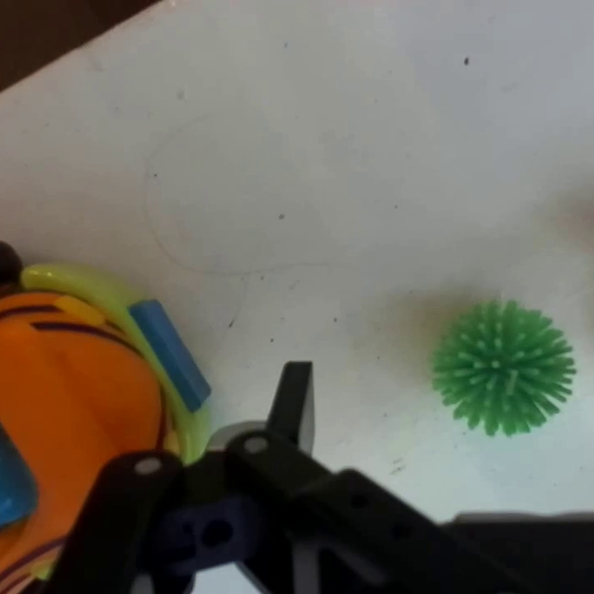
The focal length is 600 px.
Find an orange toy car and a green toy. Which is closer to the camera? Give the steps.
Orange toy car: at (73, 388), depth ~ 12.7 cm
Green toy: at (503, 369), depth ~ 16.6 cm
Compare the depths: 12.7 < 16.6
Closer: orange toy car
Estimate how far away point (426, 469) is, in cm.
19.5
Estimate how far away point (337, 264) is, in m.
0.185
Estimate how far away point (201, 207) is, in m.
0.180
